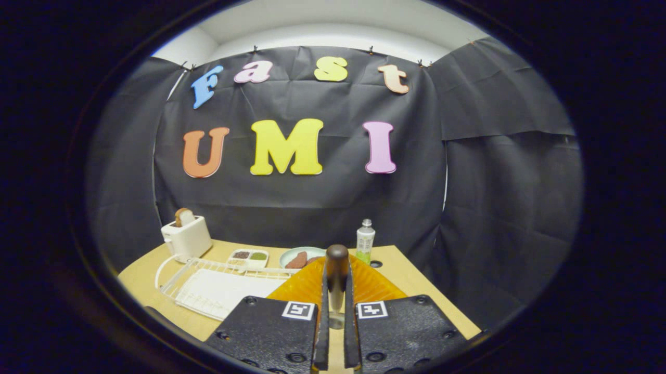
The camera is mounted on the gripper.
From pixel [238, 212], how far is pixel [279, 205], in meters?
0.223
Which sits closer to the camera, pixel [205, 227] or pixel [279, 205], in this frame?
pixel [205, 227]
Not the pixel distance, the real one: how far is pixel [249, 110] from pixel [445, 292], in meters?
1.549
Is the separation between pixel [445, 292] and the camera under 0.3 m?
No
